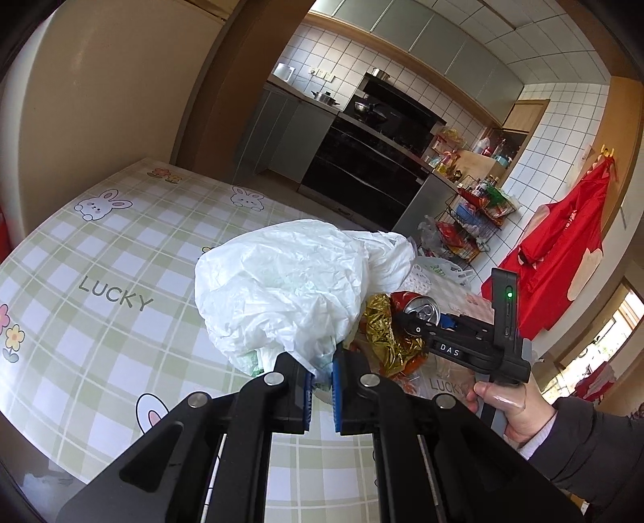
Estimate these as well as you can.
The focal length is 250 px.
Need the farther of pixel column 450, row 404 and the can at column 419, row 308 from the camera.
can at column 419, row 308
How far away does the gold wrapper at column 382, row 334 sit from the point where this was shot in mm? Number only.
288
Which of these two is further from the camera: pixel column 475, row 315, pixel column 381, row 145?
pixel column 381, row 145
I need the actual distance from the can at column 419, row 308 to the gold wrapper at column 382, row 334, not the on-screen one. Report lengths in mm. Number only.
61
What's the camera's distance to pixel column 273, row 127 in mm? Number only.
1481
